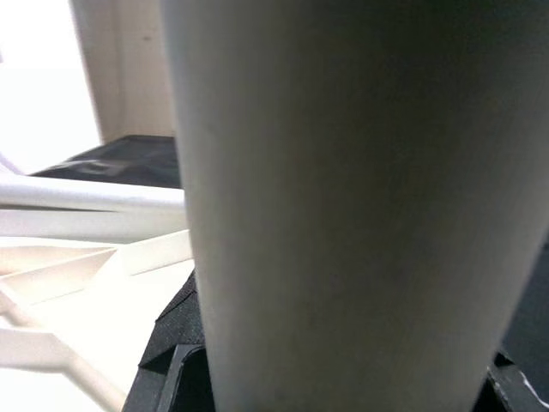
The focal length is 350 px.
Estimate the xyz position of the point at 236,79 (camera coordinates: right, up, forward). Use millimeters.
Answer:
(-7, 22, 63)

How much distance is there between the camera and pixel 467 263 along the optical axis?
68mm

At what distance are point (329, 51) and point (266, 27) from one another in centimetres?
1.1

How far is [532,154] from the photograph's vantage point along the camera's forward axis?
0.208 feet

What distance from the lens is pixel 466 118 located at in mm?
60

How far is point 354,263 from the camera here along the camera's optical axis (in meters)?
0.07

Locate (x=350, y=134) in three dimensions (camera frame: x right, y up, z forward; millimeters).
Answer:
(14, 12, 61)

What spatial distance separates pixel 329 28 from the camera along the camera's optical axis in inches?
2.24

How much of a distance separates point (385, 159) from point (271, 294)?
0.04 meters

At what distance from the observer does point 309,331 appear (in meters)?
0.08

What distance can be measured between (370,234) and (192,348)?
44 mm

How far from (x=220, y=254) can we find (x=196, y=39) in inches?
1.75

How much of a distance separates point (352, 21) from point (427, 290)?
0.05 m

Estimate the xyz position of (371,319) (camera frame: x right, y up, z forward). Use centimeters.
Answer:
(2.1, -2.5, 7.3)

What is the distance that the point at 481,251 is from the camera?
2.68 inches

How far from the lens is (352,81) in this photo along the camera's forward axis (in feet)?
0.20

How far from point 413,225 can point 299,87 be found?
0.108 ft

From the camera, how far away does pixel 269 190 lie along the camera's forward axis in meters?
0.07
